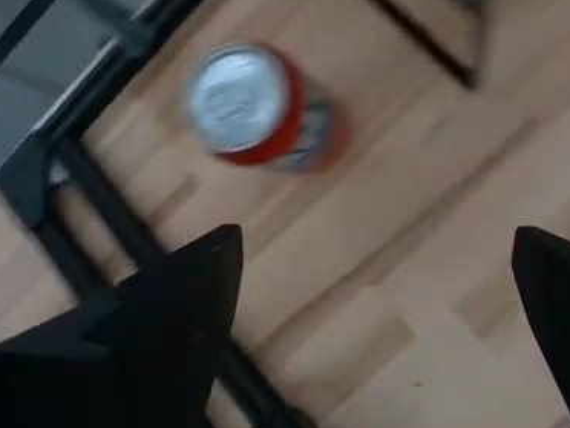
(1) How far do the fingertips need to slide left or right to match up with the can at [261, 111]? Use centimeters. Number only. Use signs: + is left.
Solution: +4.7
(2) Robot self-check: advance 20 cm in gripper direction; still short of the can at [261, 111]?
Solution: No.
